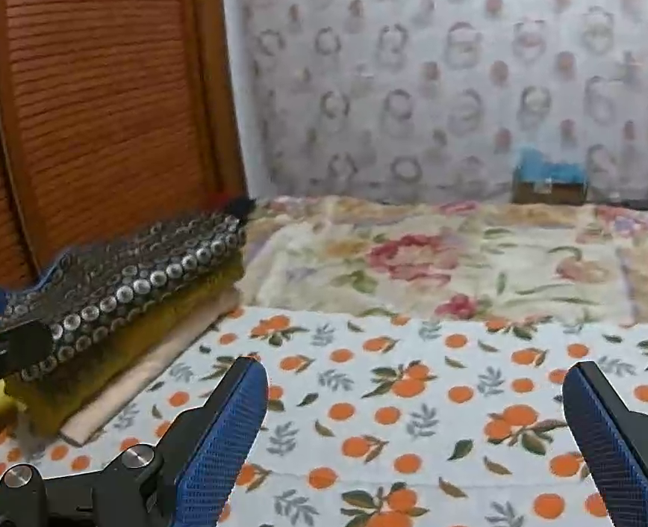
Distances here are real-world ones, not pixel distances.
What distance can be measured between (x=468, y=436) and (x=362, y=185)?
205.6 cm

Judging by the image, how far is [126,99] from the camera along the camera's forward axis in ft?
3.582

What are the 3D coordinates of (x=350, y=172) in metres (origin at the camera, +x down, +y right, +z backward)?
(-0.460, 0.129, -2.298)

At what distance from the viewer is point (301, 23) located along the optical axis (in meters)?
2.048

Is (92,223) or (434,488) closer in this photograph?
(434,488)

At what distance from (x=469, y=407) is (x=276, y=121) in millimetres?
2201

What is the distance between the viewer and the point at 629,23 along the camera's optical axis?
1.441 m

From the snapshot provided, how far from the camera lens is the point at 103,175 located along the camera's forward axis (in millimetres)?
1053

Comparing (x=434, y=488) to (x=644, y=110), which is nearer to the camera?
(x=434, y=488)

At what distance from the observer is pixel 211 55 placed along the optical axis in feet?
4.599

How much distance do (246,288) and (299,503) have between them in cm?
84.2

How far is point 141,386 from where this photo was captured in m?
0.426

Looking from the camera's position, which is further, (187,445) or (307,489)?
(307,489)

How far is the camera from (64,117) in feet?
3.009

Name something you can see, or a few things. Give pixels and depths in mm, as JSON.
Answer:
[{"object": "floral blanket", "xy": [465, 262], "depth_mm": 1142}]

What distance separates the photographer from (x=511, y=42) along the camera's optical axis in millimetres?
1727

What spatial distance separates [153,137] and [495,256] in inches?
39.27

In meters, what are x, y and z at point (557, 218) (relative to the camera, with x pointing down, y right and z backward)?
(-0.133, 0.697, -1.249)
